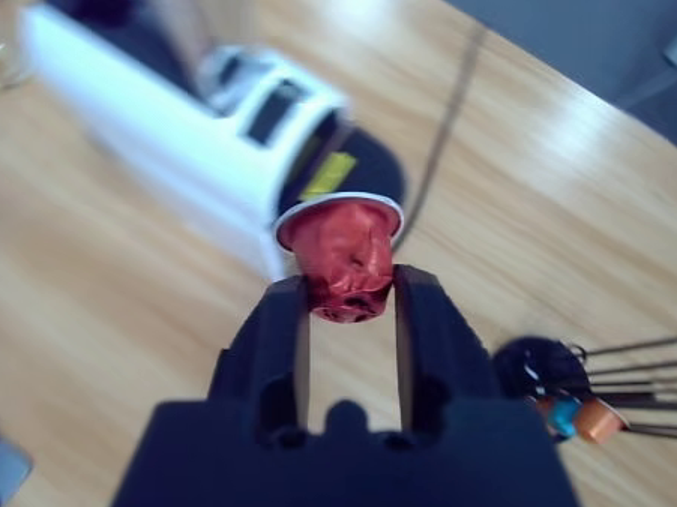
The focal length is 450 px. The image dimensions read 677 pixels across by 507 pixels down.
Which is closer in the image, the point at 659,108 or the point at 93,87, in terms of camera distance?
the point at 93,87

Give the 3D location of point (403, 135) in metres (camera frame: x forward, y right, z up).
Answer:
(0.531, 0.075, 0.135)

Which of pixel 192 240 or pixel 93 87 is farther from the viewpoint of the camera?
pixel 192 240

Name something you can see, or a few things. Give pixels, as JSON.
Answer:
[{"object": "red capsule", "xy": [343, 257]}]

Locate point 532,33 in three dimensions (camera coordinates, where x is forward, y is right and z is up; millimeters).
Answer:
(1560, 649, 733)

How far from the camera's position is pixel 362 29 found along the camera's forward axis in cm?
57.3

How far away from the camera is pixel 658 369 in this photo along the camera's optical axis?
46.8 centimetres

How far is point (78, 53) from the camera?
29.1 centimetres

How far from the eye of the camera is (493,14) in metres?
1.571

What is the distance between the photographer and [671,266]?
504mm

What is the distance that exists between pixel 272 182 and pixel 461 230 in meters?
0.281

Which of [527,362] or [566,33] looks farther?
[566,33]

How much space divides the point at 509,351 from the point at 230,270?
30.3cm

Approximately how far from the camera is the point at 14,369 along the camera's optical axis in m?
0.424

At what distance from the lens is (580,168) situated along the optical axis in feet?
1.751

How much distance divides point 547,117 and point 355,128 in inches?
13.03

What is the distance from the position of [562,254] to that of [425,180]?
0.174m

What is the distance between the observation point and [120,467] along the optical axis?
404 mm
